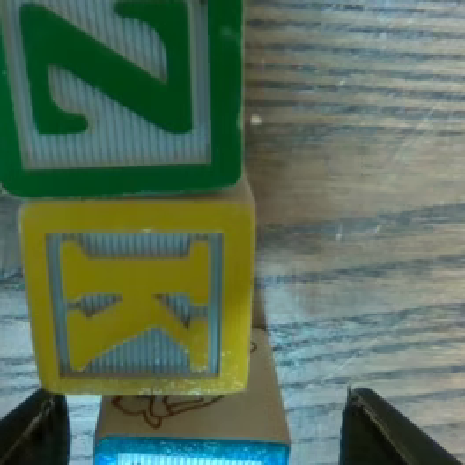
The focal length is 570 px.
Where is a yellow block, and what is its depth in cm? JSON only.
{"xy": [140, 263], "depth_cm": 7.4}
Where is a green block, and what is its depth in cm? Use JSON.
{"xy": [108, 0], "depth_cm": 6.2}
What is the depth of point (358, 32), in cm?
9.3
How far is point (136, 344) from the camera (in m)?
0.079
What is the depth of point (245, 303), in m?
0.077
